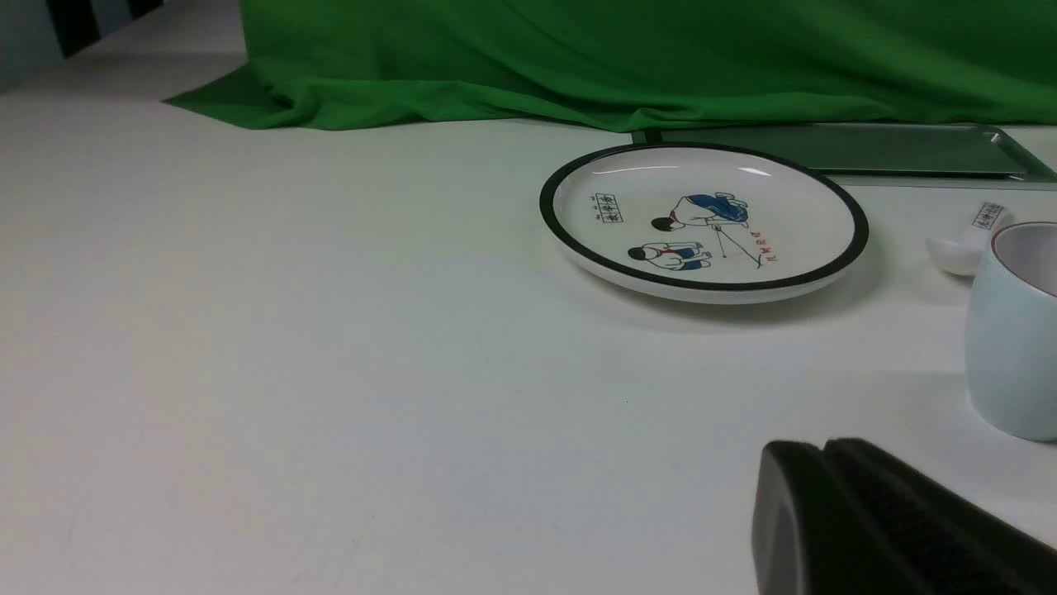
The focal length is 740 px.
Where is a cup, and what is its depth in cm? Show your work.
Position in the image: (1011, 330)
Opposite edges: (1010, 225), (1010, 435)
Size in pixels = 435 - 225 = 210 px
Real size ≈ 9.0 cm
Depth = focal length · real size / size in pixels = 740 · 9.0 / 210 = 31.7 cm
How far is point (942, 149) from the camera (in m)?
0.568
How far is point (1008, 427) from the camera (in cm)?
32.1
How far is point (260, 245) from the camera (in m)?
0.451
